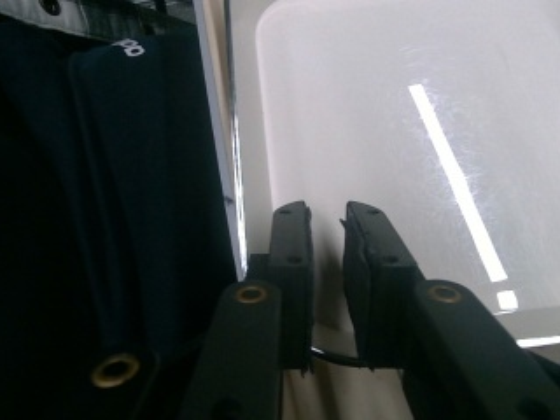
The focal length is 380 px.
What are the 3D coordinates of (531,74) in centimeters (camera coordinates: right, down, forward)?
(10.2, -5.5, 14.9)

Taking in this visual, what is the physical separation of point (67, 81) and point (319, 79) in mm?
166

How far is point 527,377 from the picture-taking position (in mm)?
50

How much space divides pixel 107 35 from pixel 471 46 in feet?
0.851

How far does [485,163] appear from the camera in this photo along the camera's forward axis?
141 mm

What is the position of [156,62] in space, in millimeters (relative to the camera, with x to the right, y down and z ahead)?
(-77, -92, 240)

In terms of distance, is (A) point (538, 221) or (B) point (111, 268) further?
(B) point (111, 268)

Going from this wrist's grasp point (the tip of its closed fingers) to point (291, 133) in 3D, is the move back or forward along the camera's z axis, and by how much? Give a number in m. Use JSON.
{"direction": "forward", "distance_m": 0.043}

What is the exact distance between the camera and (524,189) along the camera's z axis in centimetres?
13.6

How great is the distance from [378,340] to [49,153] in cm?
20.6

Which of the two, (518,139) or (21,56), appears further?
(21,56)

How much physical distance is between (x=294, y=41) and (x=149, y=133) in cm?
10.1

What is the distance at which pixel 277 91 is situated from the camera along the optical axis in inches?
6.40

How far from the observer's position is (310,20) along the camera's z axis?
0.171 meters

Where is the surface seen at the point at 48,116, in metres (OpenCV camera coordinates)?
(-0.132, -0.053, 0.220)

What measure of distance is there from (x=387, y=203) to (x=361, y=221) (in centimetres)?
4.5

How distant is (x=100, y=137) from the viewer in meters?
0.220

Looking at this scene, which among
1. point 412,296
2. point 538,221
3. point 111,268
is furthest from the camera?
point 111,268

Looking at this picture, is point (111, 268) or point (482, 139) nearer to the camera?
point (482, 139)

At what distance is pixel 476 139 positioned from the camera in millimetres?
144

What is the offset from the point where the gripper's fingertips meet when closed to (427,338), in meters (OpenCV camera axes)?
(0.012, 0.013, -0.050)

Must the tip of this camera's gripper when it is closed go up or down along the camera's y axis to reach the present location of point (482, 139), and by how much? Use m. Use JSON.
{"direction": "up", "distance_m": 0.036}

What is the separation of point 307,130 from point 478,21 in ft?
0.290

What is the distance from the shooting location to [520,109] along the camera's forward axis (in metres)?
0.146

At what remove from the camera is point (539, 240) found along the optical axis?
13.0 cm

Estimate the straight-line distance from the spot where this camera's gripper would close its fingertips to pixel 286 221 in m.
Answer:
0.021

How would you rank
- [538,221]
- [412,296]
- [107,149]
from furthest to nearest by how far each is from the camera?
[107,149], [538,221], [412,296]
